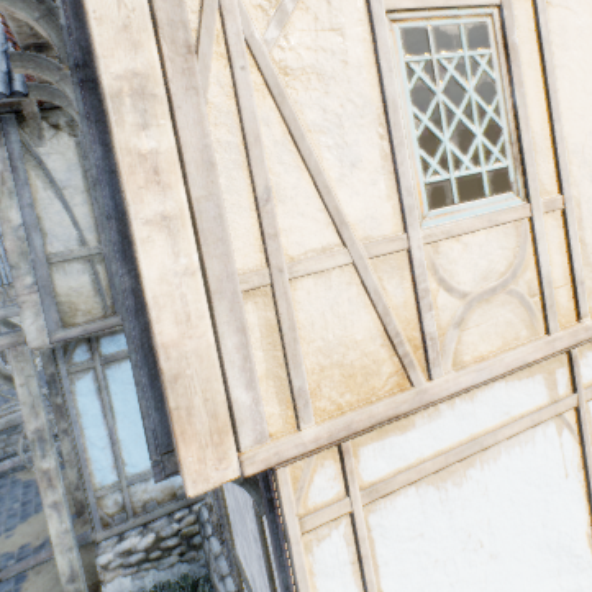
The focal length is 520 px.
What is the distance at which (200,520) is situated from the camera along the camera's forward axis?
8.19m

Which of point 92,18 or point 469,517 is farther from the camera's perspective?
point 469,517

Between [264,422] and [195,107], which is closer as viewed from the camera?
[195,107]

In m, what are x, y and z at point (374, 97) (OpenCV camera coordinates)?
(0.48, -1.20, 2.99)

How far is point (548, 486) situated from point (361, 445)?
171 centimetres

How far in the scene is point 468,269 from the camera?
3.41 meters

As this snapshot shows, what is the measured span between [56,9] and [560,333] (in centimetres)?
385

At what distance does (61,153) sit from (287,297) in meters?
4.95

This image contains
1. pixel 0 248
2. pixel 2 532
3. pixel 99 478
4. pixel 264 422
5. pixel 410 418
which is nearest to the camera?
pixel 264 422

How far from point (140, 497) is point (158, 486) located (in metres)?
0.27

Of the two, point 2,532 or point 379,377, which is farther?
point 2,532

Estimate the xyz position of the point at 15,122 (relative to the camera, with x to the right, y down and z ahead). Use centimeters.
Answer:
(-339, -213, 630)

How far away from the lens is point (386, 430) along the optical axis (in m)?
3.60

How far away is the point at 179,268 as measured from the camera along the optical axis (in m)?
2.77

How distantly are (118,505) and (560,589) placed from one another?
5.94m

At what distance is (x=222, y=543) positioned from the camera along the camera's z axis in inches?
287

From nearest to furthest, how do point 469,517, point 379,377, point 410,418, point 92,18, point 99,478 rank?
point 92,18, point 379,377, point 410,418, point 469,517, point 99,478

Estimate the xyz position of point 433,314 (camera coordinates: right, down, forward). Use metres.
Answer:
(0.87, 0.10, 3.32)

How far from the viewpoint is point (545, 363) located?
401 centimetres

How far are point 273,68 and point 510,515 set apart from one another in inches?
141

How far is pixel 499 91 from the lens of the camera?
329 cm

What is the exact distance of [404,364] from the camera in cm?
330

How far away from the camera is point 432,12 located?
9.94 feet
